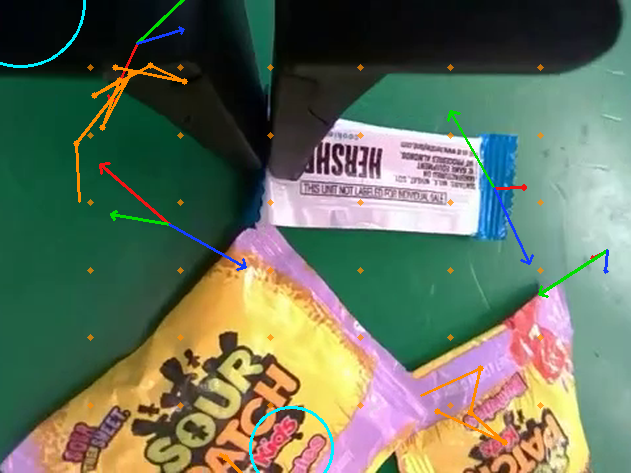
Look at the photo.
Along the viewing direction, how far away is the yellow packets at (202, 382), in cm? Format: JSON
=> {"result_cm": 9.9}
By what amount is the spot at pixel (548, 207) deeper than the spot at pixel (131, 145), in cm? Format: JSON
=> {"result_cm": 5.0}
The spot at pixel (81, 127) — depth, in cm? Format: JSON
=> {"result_cm": 9.5}
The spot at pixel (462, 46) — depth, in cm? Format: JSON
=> {"result_cm": 3.5}
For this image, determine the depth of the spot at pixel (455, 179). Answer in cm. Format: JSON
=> {"result_cm": 12.7}
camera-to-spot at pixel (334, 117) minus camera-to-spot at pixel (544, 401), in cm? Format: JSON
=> {"result_cm": -6.7}
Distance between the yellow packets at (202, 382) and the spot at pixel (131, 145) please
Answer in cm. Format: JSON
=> {"result_cm": 5.8}
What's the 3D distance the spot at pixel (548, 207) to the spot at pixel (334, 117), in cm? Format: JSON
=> {"result_cm": 11.1}
